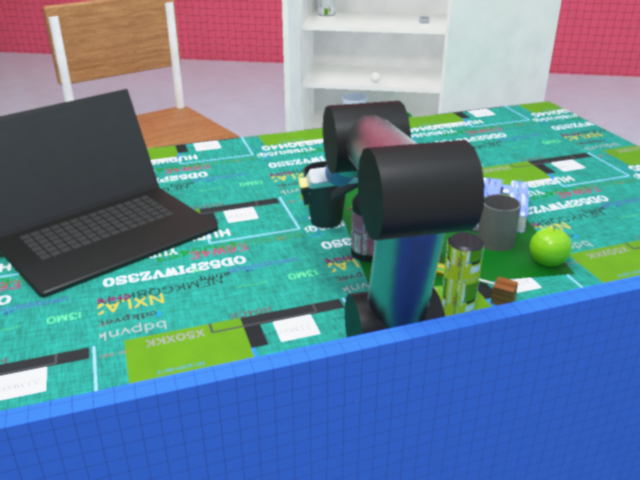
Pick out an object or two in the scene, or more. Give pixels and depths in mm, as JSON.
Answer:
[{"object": "mug", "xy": [499, 222], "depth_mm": 1171}, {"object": "cube", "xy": [504, 291], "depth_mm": 1035}]

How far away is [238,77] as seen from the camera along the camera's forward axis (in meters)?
4.294

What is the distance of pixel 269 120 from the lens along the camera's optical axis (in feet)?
11.754

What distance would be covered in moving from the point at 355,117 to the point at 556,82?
375.6 cm

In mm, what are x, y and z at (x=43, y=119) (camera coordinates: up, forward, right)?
(233, 1266, -533)

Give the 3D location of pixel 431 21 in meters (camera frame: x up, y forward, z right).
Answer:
(0.717, 2.153, 0.366)

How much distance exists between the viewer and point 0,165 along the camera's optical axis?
1.220 meters

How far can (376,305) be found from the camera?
724 mm

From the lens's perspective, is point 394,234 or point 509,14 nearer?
point 394,234

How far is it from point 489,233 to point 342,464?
65.0 cm

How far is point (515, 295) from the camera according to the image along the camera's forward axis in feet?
3.469

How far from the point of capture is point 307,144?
165.2 cm

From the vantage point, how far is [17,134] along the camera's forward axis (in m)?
1.238

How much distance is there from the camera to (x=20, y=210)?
1241 millimetres

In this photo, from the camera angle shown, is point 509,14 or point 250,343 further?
point 509,14

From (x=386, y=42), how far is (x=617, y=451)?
5.921ft

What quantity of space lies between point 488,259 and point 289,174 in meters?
0.523

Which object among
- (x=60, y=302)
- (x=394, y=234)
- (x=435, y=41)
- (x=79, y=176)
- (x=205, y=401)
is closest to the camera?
(x=205, y=401)
